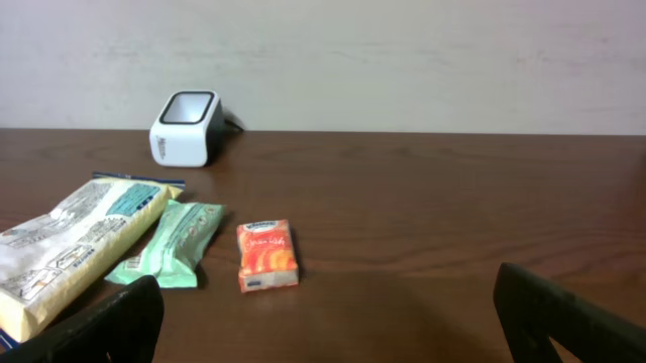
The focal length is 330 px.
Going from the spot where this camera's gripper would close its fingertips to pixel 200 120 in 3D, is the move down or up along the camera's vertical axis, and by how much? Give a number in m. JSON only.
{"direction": "up", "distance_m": 0.124}

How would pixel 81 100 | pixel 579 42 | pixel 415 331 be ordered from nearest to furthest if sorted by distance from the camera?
pixel 415 331 → pixel 579 42 → pixel 81 100

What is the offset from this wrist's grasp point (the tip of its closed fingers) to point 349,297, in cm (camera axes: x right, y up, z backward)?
(2.7, -7.1, -19.8)

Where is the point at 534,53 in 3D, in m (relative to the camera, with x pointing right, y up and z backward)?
(0.345, 0.203, -0.522)

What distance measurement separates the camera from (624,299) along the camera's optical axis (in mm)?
284

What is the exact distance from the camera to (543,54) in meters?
0.522

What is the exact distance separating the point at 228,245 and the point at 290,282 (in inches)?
3.63

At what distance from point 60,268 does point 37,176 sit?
0.303 metres

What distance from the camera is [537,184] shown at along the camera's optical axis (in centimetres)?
44.7

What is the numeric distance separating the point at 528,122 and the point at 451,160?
195 millimetres

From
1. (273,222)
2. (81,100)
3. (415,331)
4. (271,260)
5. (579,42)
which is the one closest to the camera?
(415,331)

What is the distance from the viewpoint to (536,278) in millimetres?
81

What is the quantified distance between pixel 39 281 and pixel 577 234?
52.2 cm

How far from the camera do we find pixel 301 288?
11.88 inches

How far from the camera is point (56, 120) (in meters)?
0.644

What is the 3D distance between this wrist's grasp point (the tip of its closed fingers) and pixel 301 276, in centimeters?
22.8

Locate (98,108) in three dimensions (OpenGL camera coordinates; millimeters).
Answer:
(-426, 138, -625)

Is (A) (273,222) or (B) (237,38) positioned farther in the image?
(B) (237,38)

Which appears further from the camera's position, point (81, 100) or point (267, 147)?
point (81, 100)

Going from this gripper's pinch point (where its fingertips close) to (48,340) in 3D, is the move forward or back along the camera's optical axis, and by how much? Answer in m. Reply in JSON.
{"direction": "back", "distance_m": 0.034}

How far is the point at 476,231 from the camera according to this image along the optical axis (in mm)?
365

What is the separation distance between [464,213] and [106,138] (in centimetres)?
62.1

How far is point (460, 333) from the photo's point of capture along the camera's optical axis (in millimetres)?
261

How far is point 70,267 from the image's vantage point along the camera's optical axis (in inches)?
10.99

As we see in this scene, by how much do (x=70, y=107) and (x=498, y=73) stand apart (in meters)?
0.785

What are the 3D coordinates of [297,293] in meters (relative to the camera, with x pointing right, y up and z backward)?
(-0.021, -0.104, -0.297)
